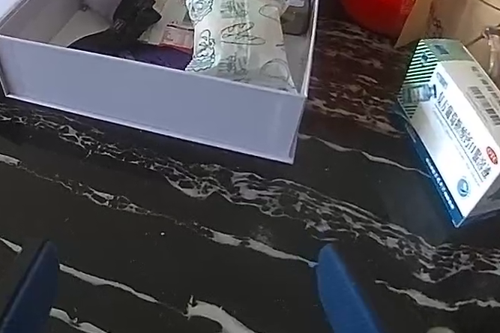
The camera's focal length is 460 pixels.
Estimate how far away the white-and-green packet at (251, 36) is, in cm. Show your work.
Actual size ≈ 6.6 cm
Opposite edges: (193, 40), (284, 34)
Size in the image = √((284 - 193)² + (40 - 34)²) = 91 px
Distance from the camera = focal length · actual size / size in the image = 460 · 6.6 / 91 = 33.4 cm
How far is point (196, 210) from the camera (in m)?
0.287
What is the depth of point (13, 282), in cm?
9.2
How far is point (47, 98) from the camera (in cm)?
34.2
